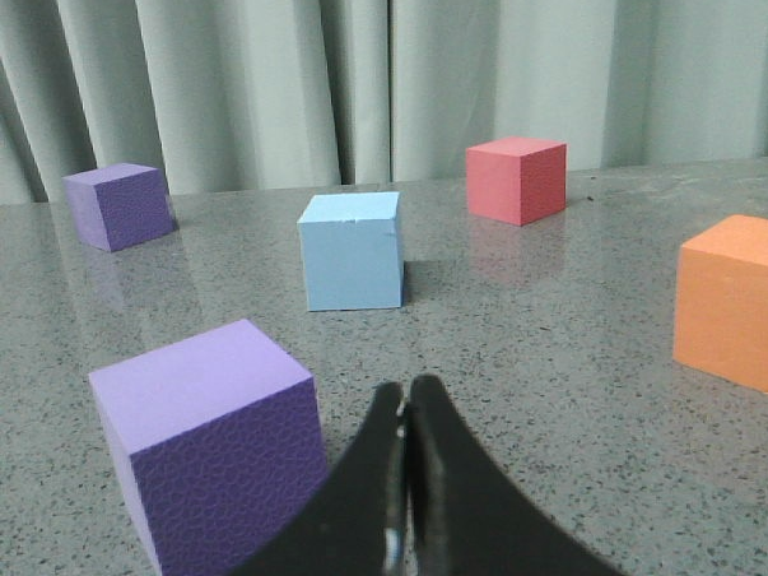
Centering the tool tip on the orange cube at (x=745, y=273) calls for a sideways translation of 5.7 inches to the right.
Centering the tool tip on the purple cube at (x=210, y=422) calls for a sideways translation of 2.5 inches to the left.
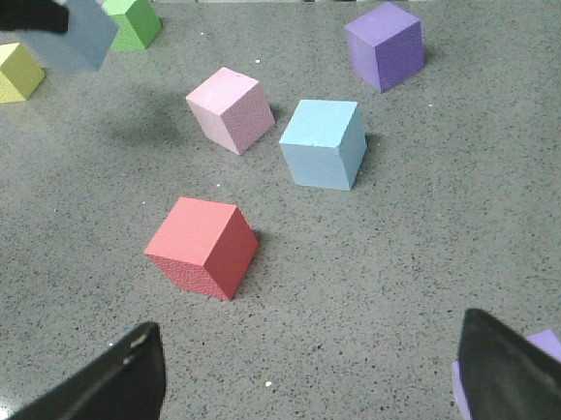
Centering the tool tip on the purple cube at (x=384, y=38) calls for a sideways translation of 2.9 inches to the right.
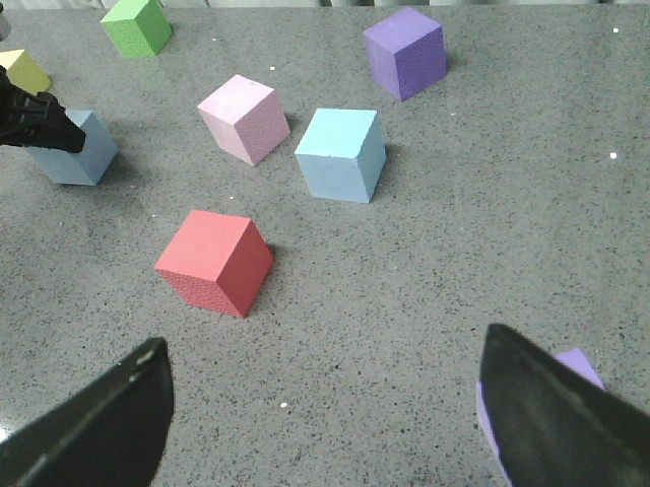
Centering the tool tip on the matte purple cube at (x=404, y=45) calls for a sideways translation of 3.0 inches to the right.
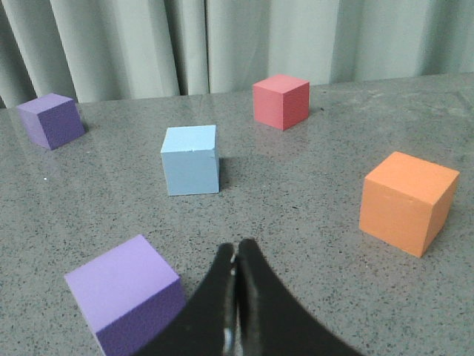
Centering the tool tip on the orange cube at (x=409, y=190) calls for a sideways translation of 5.6 inches to the right.
